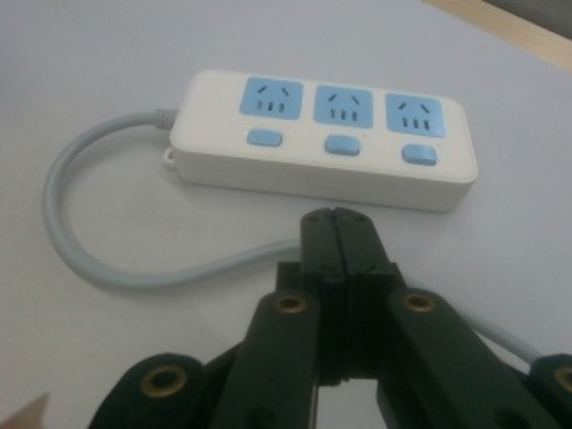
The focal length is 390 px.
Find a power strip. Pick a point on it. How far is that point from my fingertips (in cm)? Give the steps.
Where the fingertips would meet: pixel (328, 237), depth: about 11.2 cm
Power strip: pixel (274, 134), depth: about 21.1 cm
Forward = object depth - fingertip depth = 21.1 - 11.2 = 9.9 cm
Right of the fingertips: about -2.1 cm
Down from the fingertips: about -5.0 cm
Straight-line distance = sqrt(forward^2 + right^2 + down^2) = sqrt(9.9^2 + (-2.1)^2 + (-5.0)^2) = 11.3 cm
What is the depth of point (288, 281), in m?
0.091
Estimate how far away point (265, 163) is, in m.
0.204
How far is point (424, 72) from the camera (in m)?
0.304
